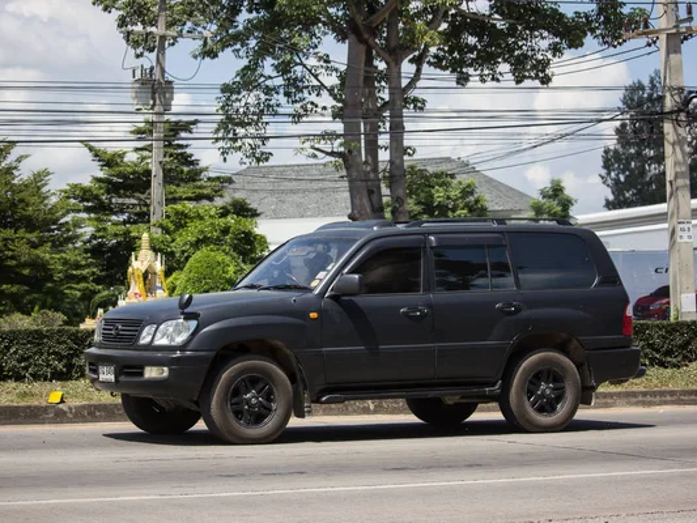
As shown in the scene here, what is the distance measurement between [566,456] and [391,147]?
19.3 m

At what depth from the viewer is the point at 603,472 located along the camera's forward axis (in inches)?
358

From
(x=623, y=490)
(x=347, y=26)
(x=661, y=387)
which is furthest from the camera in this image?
(x=347, y=26)

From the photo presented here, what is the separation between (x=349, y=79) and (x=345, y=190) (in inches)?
1620

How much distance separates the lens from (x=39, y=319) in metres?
31.8

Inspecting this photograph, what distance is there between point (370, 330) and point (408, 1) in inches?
666

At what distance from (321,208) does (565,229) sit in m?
55.0

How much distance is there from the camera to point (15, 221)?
52.0 metres

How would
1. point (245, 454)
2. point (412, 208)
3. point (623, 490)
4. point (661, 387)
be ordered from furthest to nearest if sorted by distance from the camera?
1. point (412, 208)
2. point (661, 387)
3. point (245, 454)
4. point (623, 490)

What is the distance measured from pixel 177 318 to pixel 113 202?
48016 mm

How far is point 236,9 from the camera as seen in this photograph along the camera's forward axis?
101ft

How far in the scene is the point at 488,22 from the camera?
29342 mm

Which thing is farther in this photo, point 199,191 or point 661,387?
point 199,191

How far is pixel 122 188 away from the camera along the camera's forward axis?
187ft

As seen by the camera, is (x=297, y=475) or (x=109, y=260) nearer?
(x=297, y=475)

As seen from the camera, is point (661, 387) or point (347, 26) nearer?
point (661, 387)

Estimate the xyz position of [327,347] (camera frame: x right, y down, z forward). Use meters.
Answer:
(-0.20, 0.80, 10.71)

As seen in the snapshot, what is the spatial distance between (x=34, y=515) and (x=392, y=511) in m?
2.23

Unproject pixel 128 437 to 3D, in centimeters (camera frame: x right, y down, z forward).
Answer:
(-221, 177, 1154)

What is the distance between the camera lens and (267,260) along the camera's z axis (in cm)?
1185

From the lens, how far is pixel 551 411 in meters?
11.9

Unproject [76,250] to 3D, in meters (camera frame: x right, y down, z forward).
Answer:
(-13.04, -0.53, 54.97)

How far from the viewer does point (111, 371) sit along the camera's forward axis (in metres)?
10.5
